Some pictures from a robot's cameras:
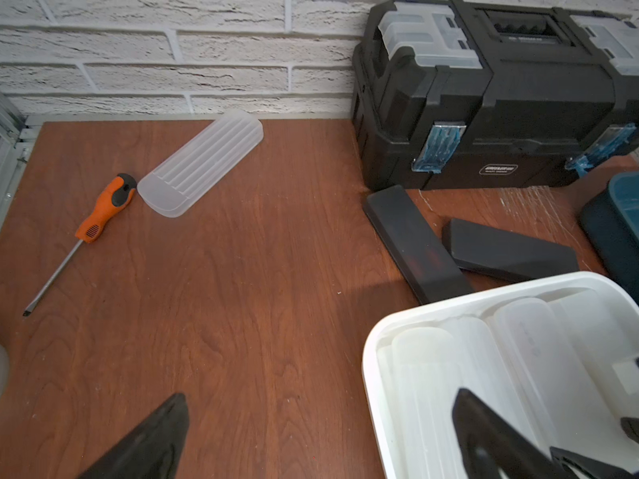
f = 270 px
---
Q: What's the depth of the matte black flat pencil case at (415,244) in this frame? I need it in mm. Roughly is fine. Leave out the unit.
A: 389
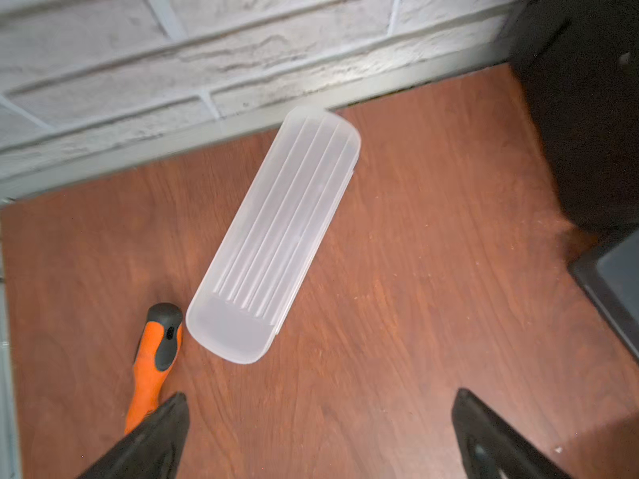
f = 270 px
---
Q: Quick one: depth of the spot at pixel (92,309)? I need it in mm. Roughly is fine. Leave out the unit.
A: 258
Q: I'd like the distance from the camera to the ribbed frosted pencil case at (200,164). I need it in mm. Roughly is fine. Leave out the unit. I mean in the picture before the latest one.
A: 429
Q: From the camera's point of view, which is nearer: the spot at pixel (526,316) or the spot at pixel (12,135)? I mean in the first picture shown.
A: spot at pixel (526,316)
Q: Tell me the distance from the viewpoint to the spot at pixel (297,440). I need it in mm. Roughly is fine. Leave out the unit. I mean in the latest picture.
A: 228
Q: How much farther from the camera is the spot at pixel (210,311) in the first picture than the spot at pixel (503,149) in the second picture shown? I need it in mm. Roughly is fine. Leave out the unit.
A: 83
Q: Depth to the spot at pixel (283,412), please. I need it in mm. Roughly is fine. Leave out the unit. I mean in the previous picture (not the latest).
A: 301
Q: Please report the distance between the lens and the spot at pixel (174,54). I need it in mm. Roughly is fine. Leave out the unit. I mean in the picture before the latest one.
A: 439
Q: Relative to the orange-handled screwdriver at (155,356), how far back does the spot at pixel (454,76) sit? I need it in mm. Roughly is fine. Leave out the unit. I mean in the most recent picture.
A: 60
